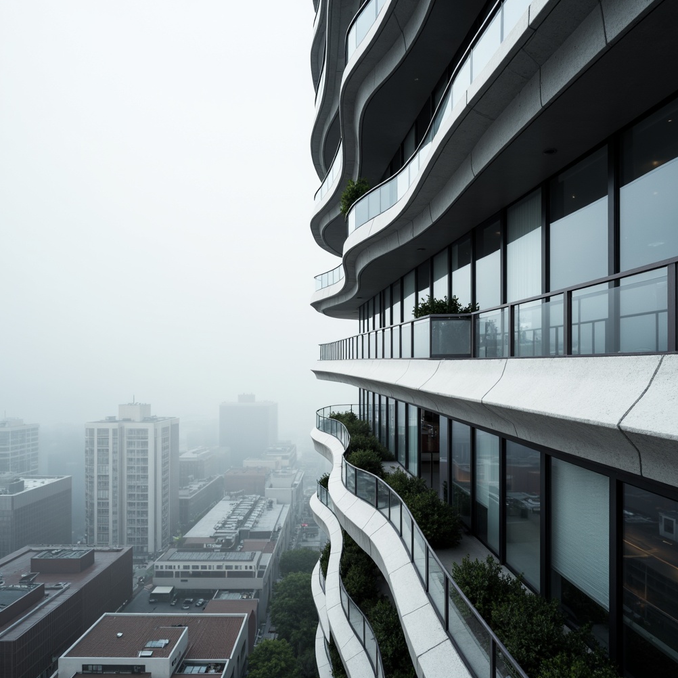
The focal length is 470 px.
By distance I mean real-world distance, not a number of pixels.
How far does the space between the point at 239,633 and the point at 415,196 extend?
185ft

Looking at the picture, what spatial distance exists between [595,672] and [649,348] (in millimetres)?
4185

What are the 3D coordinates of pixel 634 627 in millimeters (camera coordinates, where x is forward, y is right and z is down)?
(6725, 4277, 4176)

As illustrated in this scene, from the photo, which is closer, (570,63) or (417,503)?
(570,63)

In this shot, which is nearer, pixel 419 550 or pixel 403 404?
pixel 419 550

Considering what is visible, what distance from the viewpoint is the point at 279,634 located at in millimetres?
65231

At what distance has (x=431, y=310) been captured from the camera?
12.4m

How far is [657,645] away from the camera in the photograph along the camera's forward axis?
6.30 metres

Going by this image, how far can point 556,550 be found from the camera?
8.62 meters

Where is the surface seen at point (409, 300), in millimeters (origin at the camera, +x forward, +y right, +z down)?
(19640, 2991, -1646)

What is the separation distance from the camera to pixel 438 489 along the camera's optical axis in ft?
53.5

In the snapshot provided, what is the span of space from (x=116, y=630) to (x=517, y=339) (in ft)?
187

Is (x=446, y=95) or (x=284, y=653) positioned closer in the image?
(x=446, y=95)

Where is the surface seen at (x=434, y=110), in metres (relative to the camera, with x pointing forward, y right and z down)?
(16.07, 3.31, -7.90)

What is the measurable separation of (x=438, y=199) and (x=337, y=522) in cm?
1511

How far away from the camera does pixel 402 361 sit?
45.4 ft

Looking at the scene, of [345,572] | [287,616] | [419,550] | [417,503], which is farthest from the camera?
[287,616]

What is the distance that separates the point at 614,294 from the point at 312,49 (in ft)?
94.5

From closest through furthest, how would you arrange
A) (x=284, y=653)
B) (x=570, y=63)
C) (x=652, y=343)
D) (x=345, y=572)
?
(x=652, y=343) < (x=570, y=63) < (x=345, y=572) < (x=284, y=653)

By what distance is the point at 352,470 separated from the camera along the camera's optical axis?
15.9 m

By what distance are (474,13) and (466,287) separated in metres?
7.06

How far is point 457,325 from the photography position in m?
10.3

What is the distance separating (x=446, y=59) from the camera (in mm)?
14089
